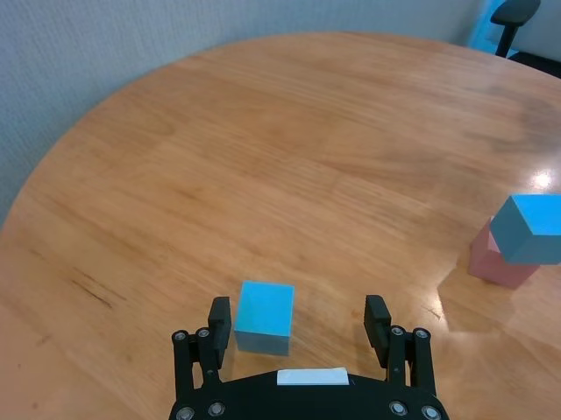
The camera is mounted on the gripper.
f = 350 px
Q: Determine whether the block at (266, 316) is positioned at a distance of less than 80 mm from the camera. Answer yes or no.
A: No.
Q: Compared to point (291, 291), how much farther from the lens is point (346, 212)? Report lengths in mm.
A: 78
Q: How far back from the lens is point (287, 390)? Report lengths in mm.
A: 102
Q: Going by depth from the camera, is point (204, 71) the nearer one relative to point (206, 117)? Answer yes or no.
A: No.
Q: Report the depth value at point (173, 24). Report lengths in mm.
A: 414
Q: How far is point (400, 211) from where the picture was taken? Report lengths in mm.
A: 271
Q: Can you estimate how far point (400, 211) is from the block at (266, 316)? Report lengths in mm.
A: 147
